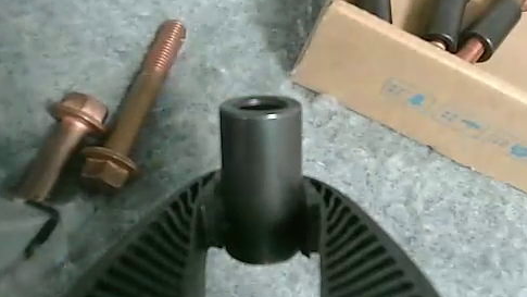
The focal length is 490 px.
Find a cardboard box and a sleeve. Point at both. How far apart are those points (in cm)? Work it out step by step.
Cardboard box: at (473, 124), depth ≈ 18.1 cm
Sleeve: at (261, 160), depth ≈ 11.0 cm
Offset in the image plane ≈ 7.4 cm
Depth offset = 18.1 - 11.0 = 7.1 cm
Distance = sqrt(offset in the image plane^2 + depth offset^2) = sqrt(7.4^2 + 7.1^2) = 10.3 cm
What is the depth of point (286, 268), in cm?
16.5
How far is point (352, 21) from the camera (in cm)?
16.2
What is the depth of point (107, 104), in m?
0.177
